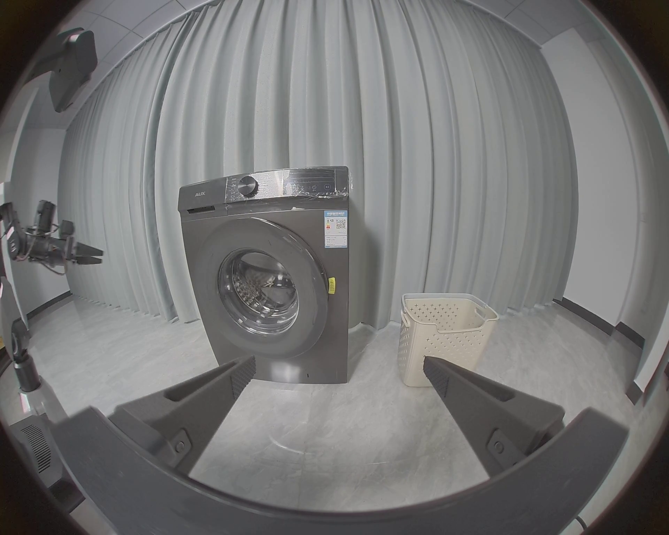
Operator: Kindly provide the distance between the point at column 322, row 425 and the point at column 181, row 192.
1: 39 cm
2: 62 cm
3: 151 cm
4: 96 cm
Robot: 4: 96 cm
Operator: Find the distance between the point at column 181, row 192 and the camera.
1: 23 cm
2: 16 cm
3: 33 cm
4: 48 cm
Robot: 4: 48 cm
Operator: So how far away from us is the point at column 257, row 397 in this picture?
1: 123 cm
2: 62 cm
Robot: 2: 62 cm
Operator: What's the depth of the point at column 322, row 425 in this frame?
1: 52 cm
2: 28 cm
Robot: 1: 52 cm
